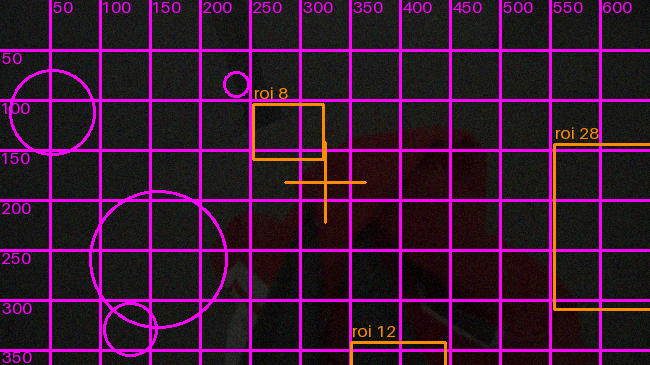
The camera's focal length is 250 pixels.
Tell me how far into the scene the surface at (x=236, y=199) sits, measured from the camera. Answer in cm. 24.5 centimetres
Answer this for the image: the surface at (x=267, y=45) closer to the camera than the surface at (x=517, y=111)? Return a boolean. false
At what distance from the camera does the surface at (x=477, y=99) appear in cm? 34.7 centimetres
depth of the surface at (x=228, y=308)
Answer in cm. 17.7 centimetres
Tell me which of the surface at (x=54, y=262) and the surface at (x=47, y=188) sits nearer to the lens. the surface at (x=54, y=262)
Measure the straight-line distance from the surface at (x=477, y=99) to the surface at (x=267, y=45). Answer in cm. 41.7 centimetres
